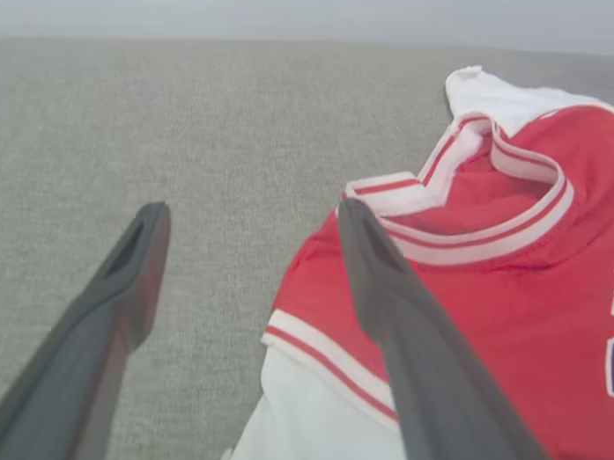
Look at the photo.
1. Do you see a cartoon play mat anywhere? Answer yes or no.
No.
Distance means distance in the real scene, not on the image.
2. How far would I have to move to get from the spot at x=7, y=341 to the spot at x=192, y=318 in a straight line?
0.085 metres.
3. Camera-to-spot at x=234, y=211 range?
0.253 metres.
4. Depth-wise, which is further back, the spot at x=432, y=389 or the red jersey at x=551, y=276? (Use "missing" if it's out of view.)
The red jersey at x=551, y=276.
